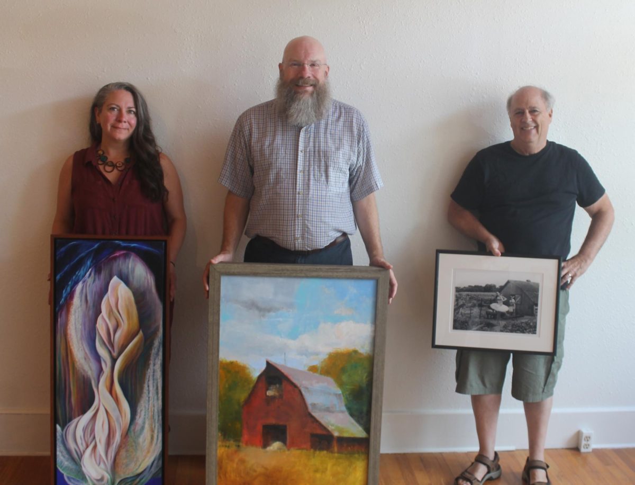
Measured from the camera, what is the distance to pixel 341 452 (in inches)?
79.7

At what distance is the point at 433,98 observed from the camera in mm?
2510

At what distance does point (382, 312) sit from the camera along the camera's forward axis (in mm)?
1972

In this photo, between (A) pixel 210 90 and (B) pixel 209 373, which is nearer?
(B) pixel 209 373

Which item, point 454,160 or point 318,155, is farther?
point 454,160

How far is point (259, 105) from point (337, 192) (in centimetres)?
48

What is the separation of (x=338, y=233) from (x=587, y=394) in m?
1.61

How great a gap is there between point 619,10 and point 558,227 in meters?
1.07

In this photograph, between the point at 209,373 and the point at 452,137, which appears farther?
the point at 452,137

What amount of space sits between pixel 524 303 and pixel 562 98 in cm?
100

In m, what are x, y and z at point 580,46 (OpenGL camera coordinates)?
(1.21, 0.90, -2.54)

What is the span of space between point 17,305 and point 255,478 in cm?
135

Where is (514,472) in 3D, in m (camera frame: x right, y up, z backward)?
(0.92, -1.07, -2.58)

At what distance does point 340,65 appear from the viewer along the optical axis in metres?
2.44

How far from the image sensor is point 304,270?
1950mm

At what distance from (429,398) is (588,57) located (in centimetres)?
177

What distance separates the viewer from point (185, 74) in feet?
7.85

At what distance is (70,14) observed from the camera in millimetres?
2311

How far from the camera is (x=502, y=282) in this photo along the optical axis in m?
2.29

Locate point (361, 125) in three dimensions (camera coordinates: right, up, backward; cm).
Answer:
(18, 47, -222)

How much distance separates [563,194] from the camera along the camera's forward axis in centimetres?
237
